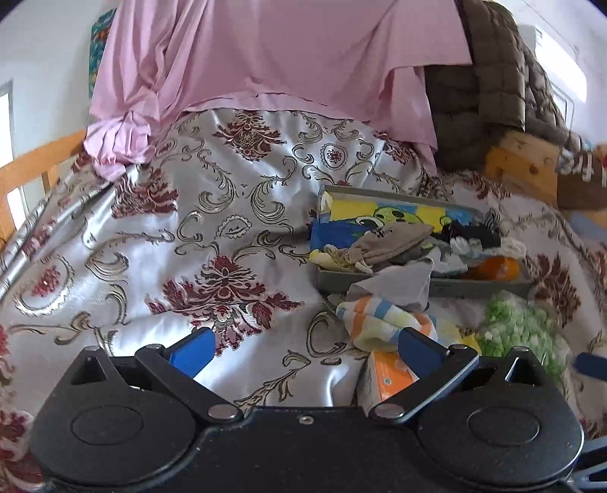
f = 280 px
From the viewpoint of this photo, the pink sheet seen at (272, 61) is 765 mm away.
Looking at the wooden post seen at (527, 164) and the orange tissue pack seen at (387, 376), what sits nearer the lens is the orange tissue pack.
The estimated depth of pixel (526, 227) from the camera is 454 mm.
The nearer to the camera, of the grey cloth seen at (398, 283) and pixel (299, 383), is pixel (299, 383).
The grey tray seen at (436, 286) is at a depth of 347 mm.
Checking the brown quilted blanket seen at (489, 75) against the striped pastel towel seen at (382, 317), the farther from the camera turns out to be the brown quilted blanket.
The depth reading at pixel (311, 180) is 551 mm.
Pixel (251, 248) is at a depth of 431 mm.
